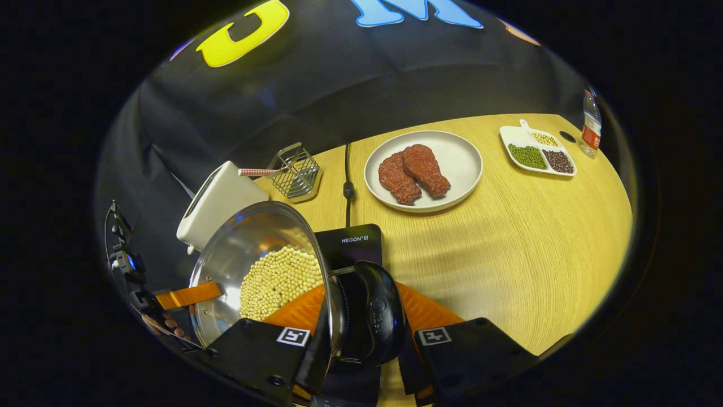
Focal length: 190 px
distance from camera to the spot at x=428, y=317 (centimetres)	7.9
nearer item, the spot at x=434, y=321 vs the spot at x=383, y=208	spot at x=434, y=321
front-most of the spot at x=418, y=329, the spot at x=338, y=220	spot at x=418, y=329
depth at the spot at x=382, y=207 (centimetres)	33.7
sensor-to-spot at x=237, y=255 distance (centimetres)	21.4
